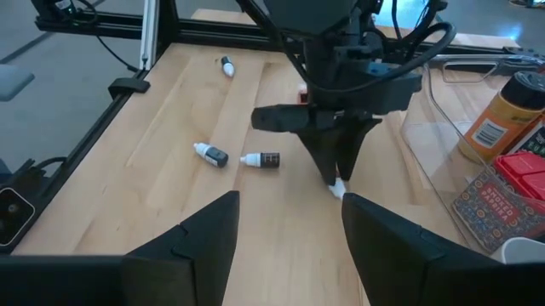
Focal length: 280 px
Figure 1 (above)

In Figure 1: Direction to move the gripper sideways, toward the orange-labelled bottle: right.
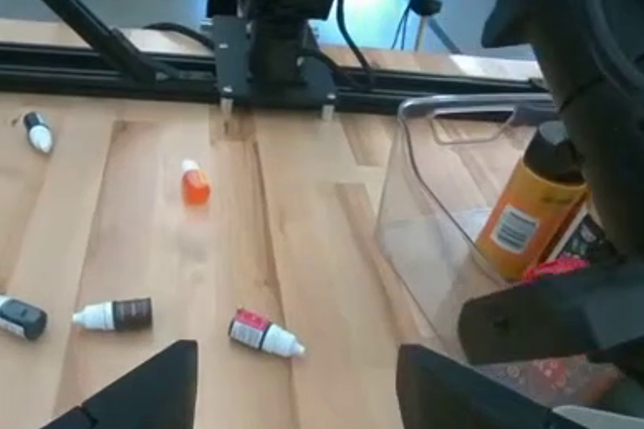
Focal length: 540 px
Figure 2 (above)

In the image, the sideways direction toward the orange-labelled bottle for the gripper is left.
